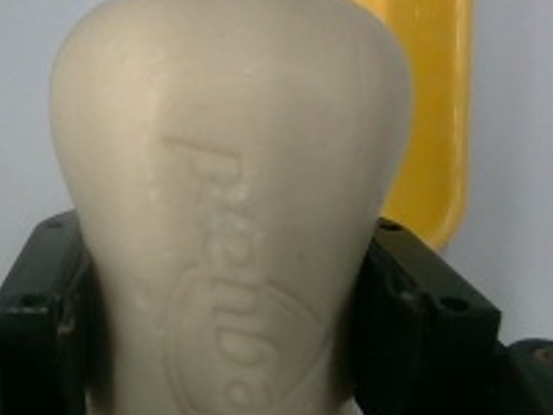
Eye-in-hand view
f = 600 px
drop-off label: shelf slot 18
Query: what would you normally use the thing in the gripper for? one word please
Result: washing
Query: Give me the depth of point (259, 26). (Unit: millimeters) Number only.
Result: 66
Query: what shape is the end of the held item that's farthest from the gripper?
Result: it's wide and rounded, and it narrows toward the gripper.
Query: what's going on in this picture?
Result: a cream-colored bar with raised lettering is held between two black gripper fingers, with something yellow behind it on a pale surface.
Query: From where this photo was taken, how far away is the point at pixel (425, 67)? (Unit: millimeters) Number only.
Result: 212
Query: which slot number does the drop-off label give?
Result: the label says slot 18.
